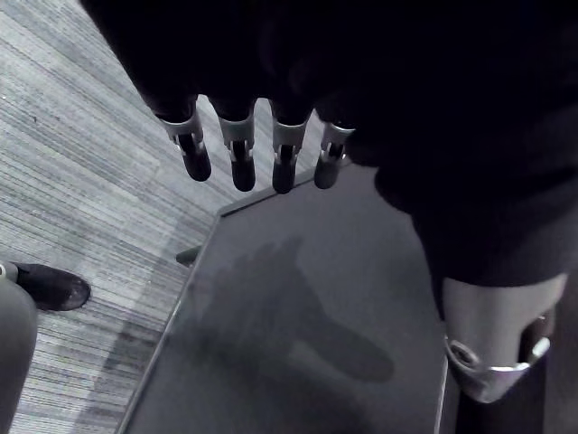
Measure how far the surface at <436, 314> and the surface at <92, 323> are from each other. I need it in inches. It's about 22.7 inches.
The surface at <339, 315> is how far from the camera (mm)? About 148 millimetres from the camera.
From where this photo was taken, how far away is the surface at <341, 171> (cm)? It's roughly 20.4 centimetres from the lens.
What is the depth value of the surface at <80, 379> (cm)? The depth is 46.5 centimetres.
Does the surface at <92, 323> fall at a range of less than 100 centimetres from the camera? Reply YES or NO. YES
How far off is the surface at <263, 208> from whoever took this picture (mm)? Maybe 282 millimetres.
